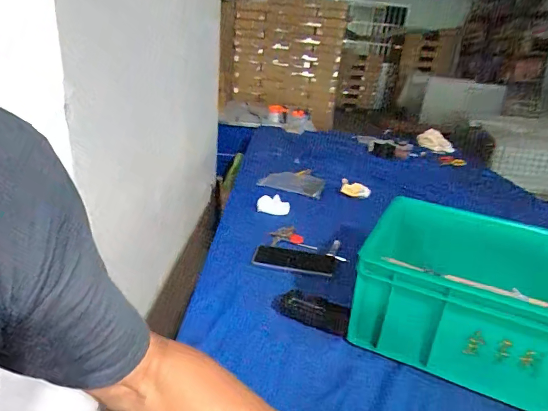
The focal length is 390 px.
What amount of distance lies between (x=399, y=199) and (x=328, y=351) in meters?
0.35

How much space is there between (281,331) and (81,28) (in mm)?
657

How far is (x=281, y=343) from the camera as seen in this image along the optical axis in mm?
597

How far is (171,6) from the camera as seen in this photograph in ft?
2.26

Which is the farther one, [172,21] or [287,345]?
[172,21]

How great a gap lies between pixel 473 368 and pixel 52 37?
0.88 meters

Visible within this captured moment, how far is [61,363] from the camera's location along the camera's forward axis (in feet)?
0.94

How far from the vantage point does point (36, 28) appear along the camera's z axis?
749mm

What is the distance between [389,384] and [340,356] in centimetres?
7.3

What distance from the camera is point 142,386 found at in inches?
14.04

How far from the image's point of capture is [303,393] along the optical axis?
1.756ft

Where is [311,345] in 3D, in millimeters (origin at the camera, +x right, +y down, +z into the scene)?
(56, 208, 581)

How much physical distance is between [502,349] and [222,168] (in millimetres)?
1639

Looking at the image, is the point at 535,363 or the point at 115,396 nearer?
the point at 115,396

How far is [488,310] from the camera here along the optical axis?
472mm

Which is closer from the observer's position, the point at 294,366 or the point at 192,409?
the point at 192,409

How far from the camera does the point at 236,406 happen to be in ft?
1.11

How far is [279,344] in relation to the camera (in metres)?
0.60

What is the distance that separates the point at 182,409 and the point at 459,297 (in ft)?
1.13

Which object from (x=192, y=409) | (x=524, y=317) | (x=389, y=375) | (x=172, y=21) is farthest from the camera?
(x=172, y=21)

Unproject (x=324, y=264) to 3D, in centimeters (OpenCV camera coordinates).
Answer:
(10.2, 12.1, 80.0)

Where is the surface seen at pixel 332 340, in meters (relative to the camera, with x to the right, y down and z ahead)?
(0.086, 0.199, 0.578)

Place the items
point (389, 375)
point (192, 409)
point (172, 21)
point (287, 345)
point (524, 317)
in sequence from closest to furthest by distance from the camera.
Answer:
point (192, 409)
point (524, 317)
point (389, 375)
point (287, 345)
point (172, 21)
